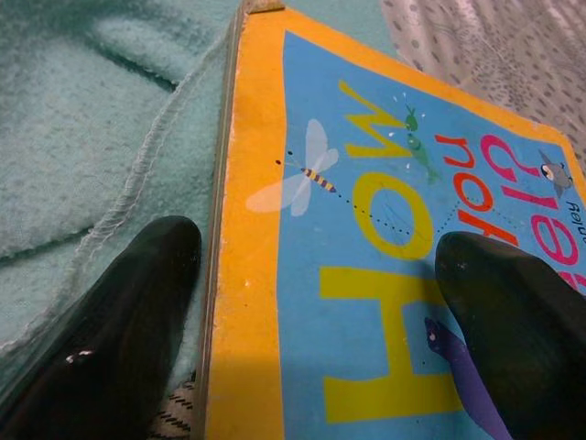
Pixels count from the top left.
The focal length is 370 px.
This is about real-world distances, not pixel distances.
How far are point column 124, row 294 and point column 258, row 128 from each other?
Straight line: 59 mm.
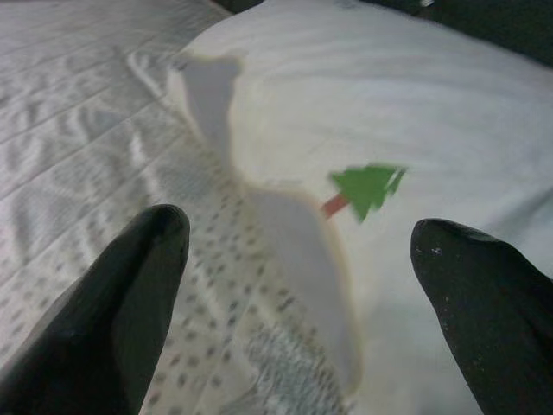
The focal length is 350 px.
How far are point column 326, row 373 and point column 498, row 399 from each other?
Straight line: 211 mm.
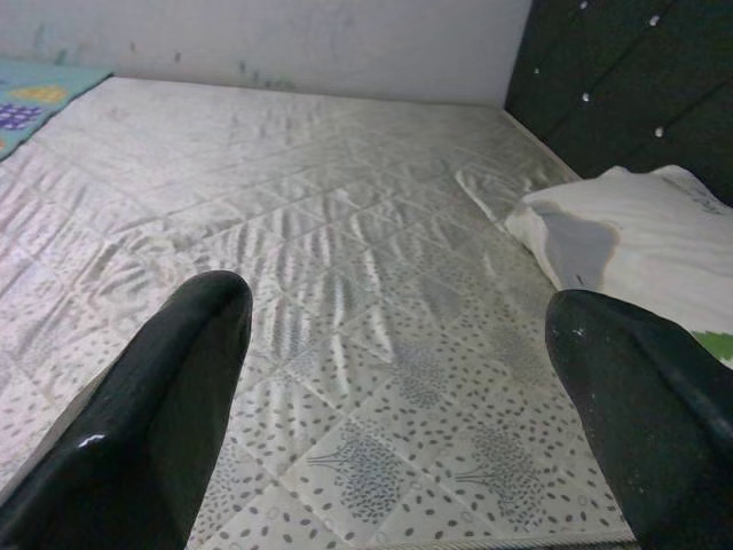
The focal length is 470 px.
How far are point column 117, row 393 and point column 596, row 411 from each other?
Straight line: 79 mm.
